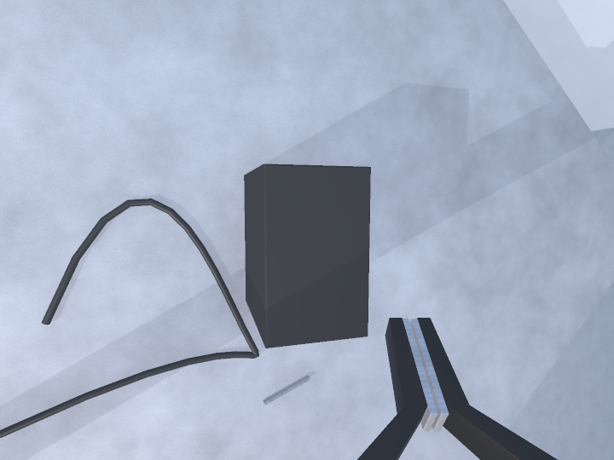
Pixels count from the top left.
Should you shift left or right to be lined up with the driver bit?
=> left
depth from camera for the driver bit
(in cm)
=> 29.7
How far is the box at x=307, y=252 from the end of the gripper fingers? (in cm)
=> 8.1
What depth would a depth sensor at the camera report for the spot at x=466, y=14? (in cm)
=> 31.8
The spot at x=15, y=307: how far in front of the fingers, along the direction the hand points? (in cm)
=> 8.6
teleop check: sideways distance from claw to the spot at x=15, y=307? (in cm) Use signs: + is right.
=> -23.1
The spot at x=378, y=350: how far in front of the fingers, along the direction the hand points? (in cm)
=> 11.2
